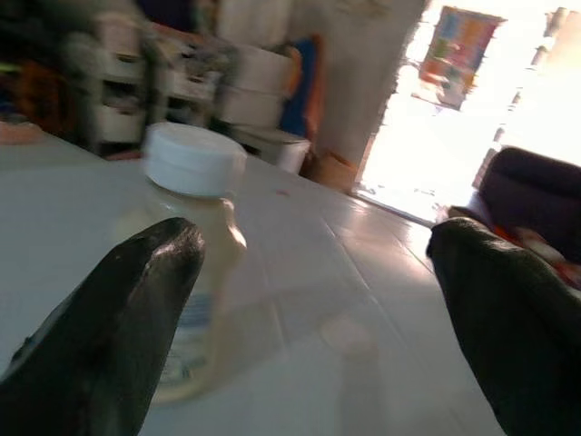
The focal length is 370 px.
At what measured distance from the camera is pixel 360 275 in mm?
411

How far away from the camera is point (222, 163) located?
0.14 meters

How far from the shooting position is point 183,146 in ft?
0.46

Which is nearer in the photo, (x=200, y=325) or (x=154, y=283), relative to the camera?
(x=154, y=283)

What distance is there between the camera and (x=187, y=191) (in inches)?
5.70

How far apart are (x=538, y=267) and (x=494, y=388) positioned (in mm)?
26

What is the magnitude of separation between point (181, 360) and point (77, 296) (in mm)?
119

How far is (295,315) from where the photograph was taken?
1.003 ft

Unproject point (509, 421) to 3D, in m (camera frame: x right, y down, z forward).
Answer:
(0.042, 0.040, 0.070)

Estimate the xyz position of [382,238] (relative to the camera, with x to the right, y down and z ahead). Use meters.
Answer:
(0.136, 0.036, 0.543)

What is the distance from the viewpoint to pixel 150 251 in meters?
0.07

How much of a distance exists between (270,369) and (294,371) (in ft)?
0.06

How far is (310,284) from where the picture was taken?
359mm

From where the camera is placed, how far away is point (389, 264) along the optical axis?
0.46 m

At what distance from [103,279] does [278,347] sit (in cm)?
21.5

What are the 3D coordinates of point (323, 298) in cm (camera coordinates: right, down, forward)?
(3.1, 7.9, 34.4)

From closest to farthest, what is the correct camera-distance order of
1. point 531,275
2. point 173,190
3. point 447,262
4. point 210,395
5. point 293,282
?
1. point 531,275
2. point 447,262
3. point 173,190
4. point 210,395
5. point 293,282

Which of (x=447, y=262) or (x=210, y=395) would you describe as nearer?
(x=447, y=262)

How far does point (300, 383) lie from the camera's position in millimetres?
238

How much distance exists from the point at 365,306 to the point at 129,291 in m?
0.32

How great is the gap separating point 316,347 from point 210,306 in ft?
0.45

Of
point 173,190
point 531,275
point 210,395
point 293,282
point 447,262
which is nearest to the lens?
point 531,275
